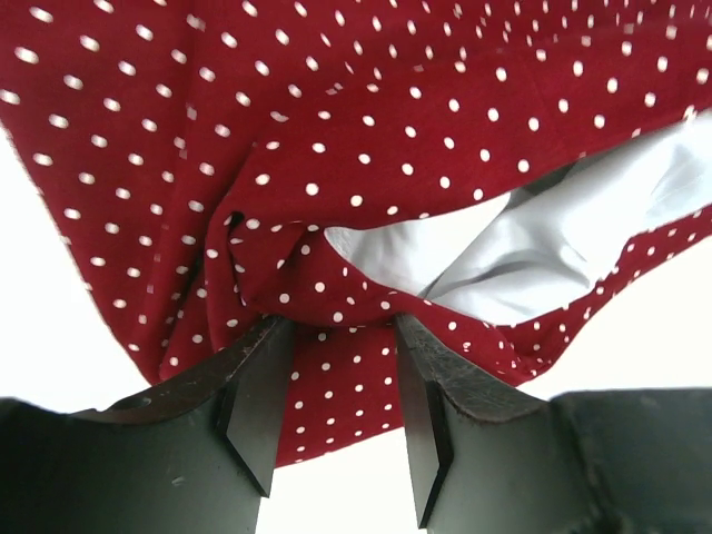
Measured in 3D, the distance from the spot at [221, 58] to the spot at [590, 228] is 138 millimeters.
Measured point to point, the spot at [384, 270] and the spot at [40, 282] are 124 millimeters apart.
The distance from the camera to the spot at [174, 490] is 62 millimeters.
